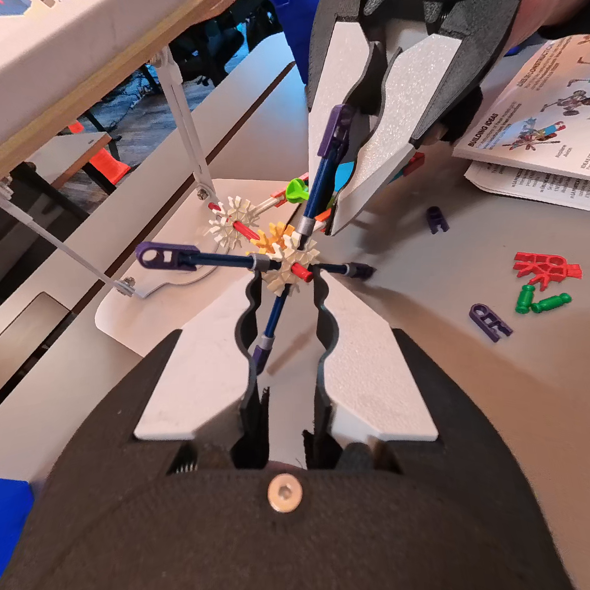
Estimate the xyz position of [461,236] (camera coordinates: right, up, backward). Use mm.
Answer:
(121, 43, -206)

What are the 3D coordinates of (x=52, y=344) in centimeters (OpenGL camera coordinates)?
(-26.6, -5.4, -29.2)

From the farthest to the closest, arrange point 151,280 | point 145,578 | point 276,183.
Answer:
point 276,183 → point 151,280 → point 145,578

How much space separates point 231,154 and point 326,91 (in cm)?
27.3

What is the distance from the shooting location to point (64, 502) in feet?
0.16

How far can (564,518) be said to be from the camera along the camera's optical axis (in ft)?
0.39

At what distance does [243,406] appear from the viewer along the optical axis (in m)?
0.07

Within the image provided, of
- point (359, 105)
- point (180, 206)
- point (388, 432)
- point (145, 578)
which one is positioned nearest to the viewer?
point (145, 578)

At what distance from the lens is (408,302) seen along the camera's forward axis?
0.19 m

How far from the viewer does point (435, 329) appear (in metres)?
0.18

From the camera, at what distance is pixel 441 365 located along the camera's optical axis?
0.16m

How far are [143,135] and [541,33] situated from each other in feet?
12.82

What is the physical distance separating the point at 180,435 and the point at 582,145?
0.28 meters

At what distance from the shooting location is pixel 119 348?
256mm

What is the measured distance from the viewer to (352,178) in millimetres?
155

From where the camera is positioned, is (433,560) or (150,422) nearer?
(433,560)

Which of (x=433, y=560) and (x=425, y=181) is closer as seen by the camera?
(x=433, y=560)

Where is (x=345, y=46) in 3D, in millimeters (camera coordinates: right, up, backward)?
(25, 127, -145)

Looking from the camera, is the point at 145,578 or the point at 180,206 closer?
the point at 145,578

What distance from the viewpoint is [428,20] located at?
12.5 cm

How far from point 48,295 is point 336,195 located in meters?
0.40

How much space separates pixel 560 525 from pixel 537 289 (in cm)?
11.8

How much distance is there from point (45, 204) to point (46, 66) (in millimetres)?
1261
